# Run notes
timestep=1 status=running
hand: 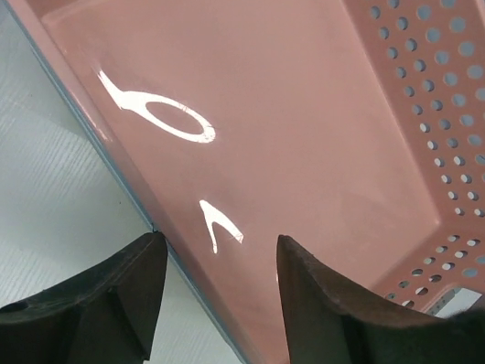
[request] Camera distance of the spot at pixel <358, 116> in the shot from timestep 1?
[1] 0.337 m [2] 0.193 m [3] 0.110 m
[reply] 1
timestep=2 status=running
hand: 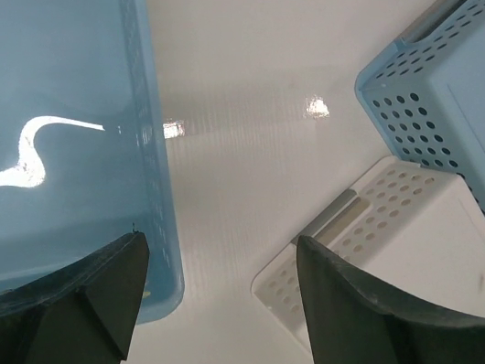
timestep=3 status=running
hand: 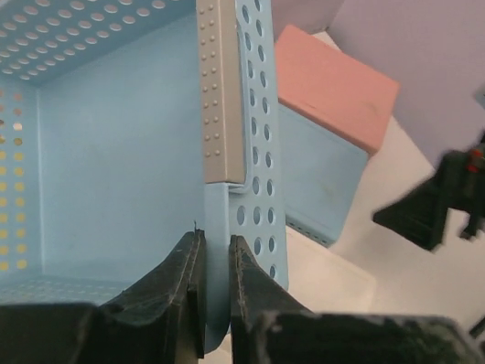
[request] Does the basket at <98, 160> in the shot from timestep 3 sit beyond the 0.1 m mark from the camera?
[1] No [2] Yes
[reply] 2
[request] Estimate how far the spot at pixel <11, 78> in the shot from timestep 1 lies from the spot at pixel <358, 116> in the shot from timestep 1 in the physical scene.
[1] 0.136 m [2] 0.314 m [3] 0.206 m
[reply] 2
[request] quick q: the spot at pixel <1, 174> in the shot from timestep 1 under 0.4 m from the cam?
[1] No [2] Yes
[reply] 2
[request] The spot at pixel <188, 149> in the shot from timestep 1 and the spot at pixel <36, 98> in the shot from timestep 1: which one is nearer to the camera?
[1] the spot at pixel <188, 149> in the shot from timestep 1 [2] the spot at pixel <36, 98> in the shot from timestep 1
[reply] 1
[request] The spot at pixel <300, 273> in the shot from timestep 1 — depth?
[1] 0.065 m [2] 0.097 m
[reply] 2
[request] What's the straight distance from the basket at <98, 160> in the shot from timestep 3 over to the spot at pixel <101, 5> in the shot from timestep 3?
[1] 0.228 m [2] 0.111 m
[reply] 2
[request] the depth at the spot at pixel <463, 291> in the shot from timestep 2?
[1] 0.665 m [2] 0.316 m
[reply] 2
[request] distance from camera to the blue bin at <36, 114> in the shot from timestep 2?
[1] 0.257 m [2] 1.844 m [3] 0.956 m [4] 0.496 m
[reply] 1
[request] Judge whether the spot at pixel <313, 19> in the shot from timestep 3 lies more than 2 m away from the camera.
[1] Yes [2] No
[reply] 2
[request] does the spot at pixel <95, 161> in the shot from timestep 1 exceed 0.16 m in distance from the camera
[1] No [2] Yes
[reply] 2
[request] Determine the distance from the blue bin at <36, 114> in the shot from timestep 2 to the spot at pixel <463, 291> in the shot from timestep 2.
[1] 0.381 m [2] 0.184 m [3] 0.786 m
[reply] 1
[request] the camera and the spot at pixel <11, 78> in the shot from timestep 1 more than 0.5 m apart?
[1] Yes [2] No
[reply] 2
